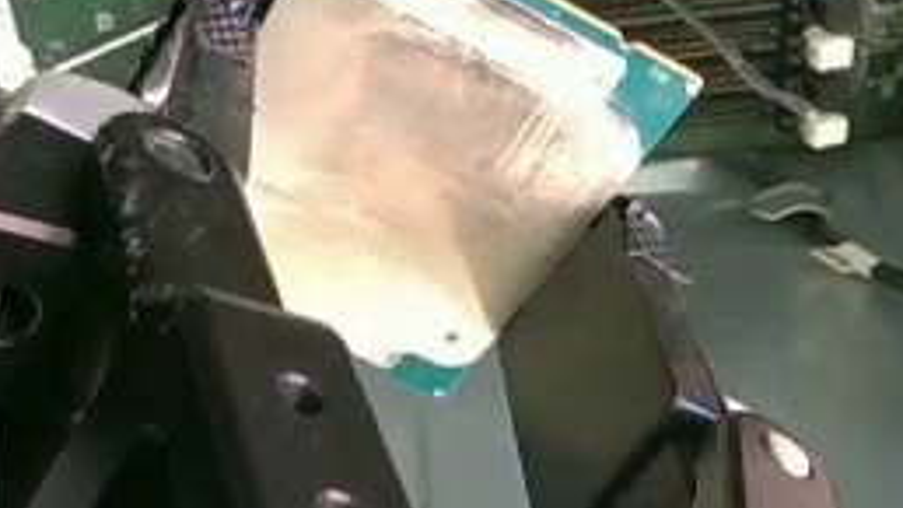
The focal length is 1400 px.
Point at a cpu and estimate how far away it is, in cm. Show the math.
Position in the image: (428, 134)
Edges: (254, 59), (567, 238)
Span in the image = √((567 - 254)² + (238 - 59)²) = 361 px
Actual span ≈ 3.9 cm
Distance from the camera = focal length × actual span / span in the image = 1400 × 3.9 / 361 = 15.1 cm
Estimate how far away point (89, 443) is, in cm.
9.7
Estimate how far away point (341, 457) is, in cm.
8.4
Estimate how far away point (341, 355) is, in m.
0.095
